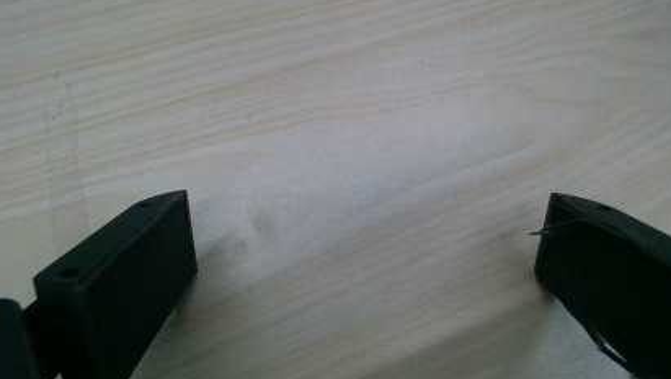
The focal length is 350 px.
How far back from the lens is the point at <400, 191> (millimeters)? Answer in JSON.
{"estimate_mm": 109}
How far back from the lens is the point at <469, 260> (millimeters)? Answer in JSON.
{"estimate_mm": 100}
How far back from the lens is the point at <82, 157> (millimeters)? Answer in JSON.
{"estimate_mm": 113}
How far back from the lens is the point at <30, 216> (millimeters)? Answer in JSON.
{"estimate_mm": 104}
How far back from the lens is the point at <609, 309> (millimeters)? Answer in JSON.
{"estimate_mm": 64}
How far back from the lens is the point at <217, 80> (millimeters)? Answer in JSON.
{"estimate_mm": 128}
